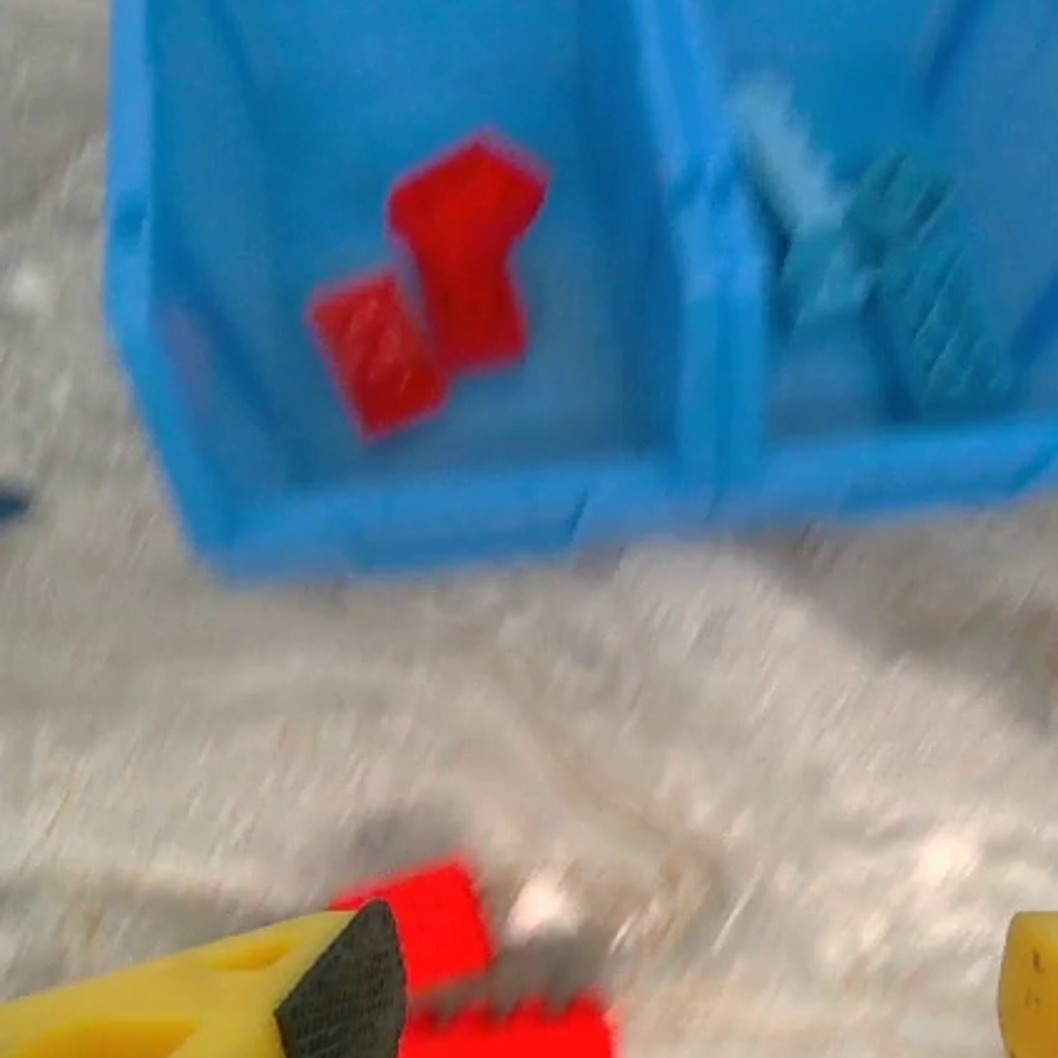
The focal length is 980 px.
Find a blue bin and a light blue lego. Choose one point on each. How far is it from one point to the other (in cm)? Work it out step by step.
Blue bin: pixel (663, 409), depth ≈ 30.0 cm
Light blue lego: pixel (825, 280), depth ≈ 36.1 cm
Gap in the image plane ≈ 8.4 cm
Depth gap = 36.1 - 30.0 = 6.1 cm
Straight-line distance = √(gap in the image plane² + depth gap²) = √(8.4² + 6.1²) = 10.4 cm
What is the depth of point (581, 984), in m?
0.30
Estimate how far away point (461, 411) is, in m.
0.35
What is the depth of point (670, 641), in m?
0.34
